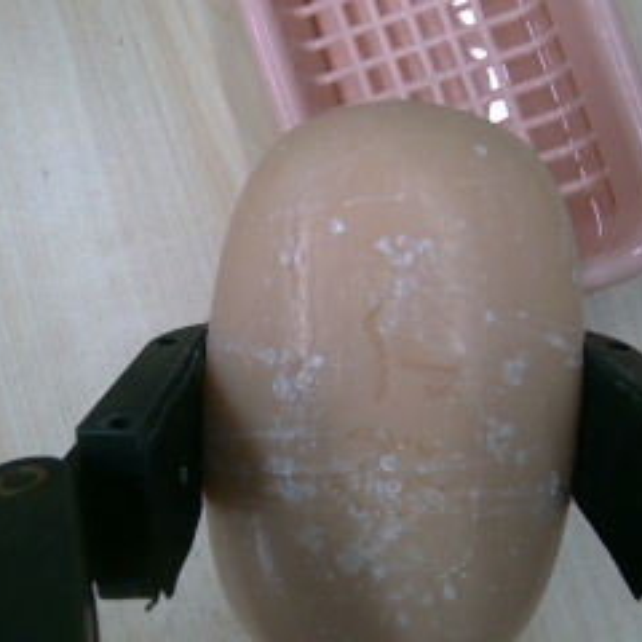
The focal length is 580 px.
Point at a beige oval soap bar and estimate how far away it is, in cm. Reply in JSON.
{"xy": [394, 375], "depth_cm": 7.2}
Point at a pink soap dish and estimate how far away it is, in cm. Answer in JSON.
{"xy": [520, 60], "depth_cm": 15.2}
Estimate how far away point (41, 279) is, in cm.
17.3
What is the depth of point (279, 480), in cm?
7.5
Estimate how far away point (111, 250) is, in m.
0.172
